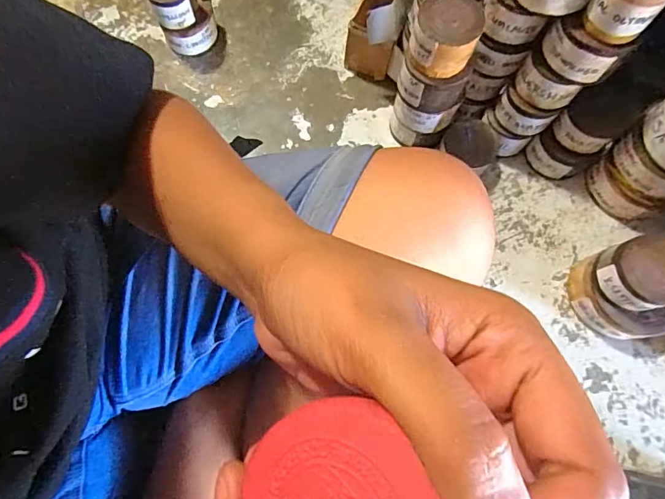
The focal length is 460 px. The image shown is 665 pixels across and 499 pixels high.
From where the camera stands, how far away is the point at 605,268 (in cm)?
50.3

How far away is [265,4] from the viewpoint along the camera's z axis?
684mm

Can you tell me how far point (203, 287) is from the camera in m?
0.365

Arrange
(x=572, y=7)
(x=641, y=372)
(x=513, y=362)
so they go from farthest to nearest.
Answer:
(x=641, y=372)
(x=572, y=7)
(x=513, y=362)

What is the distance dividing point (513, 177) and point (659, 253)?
0.610ft

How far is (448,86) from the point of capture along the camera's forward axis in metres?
0.479

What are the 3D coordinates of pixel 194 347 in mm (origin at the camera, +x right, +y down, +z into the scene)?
(-114, 79, 373)

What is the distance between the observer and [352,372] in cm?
12.0

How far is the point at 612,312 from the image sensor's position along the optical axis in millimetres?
527

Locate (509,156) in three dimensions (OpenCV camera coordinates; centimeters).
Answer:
(22.7, -12.3, 61.8)

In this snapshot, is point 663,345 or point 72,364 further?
point 663,345

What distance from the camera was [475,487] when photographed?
9.8 cm

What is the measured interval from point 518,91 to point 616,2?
13.7 centimetres

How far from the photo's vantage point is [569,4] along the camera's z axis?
42.4 centimetres

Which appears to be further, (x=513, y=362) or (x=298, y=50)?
(x=298, y=50)

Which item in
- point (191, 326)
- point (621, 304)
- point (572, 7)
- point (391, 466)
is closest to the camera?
point (391, 466)

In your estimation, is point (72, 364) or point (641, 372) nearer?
point (72, 364)

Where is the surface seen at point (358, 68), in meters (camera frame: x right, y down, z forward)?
(0.035, -0.259, 0.653)

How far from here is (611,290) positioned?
19.91 inches

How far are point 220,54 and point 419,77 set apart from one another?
1.094 feet

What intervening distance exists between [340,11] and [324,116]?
0.589 ft

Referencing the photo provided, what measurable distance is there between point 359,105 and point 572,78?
0.267 metres

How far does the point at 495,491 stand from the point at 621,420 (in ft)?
1.790
